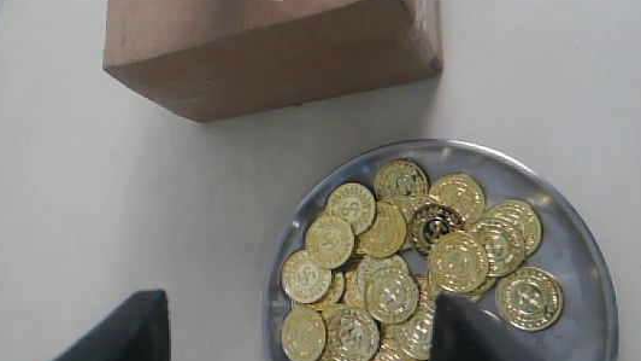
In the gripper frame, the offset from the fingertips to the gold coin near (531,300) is 12 cm to the right, 10 cm down and 18 cm forward.
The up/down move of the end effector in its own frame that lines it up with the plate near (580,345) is 12 cm down.
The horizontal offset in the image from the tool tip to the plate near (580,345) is 14 cm to the right.
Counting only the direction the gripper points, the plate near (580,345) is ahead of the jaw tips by 16 cm.
